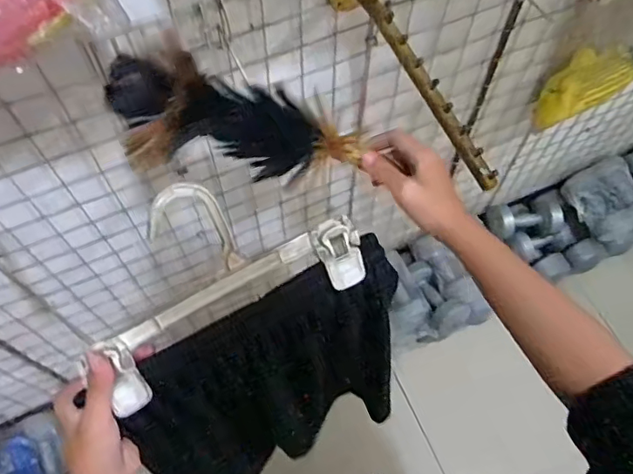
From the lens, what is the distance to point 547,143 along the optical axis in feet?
4.321

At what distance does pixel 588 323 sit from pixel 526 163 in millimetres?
974

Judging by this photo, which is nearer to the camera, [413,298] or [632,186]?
[413,298]

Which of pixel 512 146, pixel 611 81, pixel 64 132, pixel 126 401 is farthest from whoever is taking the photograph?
pixel 512 146

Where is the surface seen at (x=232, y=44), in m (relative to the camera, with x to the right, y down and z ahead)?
(-0.100, -0.230, 0.650)

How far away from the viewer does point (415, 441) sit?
1364mm

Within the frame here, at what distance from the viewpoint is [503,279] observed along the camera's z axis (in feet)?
1.606

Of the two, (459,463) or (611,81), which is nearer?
(611,81)

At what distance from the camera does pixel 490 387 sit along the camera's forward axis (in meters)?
1.299

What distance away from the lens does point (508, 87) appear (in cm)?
99.8

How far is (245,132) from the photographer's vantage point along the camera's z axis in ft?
1.465

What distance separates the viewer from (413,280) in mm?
1360

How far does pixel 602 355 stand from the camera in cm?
45.1

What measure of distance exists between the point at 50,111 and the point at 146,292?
0.509 m

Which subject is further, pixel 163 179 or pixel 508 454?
pixel 508 454

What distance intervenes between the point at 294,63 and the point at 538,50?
49.1 centimetres

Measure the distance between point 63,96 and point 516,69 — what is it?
73.9 cm

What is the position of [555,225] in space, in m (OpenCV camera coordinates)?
(0.634, -0.031, 1.448)

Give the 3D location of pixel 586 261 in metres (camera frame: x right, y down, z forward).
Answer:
(0.768, 0.071, 1.554)

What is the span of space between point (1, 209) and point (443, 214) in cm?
57.6

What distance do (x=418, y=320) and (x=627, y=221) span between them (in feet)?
2.148

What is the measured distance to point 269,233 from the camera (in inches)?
42.57

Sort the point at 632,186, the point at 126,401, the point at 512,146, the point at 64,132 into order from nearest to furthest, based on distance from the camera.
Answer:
1. the point at 126,401
2. the point at 64,132
3. the point at 512,146
4. the point at 632,186
